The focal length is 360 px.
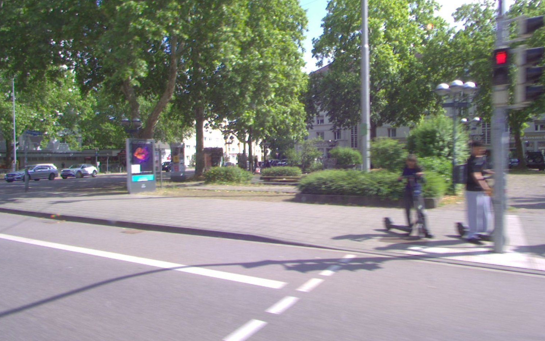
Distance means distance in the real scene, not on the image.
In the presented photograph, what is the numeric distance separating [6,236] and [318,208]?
25.3 ft

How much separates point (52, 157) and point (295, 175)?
199 feet

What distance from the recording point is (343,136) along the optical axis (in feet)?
219

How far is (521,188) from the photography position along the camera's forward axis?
14.5 m

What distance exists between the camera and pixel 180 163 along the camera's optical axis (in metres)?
26.9

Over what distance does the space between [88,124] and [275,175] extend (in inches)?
2130

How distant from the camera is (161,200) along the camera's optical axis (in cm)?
1361

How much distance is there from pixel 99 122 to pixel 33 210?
62111 mm

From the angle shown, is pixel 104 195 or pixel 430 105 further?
pixel 430 105

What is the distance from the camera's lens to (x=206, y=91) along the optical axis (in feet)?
105

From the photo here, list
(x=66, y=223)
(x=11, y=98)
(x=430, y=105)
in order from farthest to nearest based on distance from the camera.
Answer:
1. (x=11, y=98)
2. (x=430, y=105)
3. (x=66, y=223)

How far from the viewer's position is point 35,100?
4646 cm

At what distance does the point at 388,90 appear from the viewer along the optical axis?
43135 mm

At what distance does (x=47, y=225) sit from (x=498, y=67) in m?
10.9

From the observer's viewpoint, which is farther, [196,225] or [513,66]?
[196,225]

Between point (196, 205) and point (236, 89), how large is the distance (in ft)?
27.9

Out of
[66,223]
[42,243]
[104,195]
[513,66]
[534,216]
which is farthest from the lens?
[104,195]

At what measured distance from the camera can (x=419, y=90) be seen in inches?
1694

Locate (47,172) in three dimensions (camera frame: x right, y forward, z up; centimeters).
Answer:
(-2127, 3510, -15)

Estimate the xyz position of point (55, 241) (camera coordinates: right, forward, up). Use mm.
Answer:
(-4579, 7838, -1447)

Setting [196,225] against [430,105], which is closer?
[196,225]

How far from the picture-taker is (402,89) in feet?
129

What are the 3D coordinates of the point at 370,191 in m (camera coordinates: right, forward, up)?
(3.05, 10.95, -0.62)
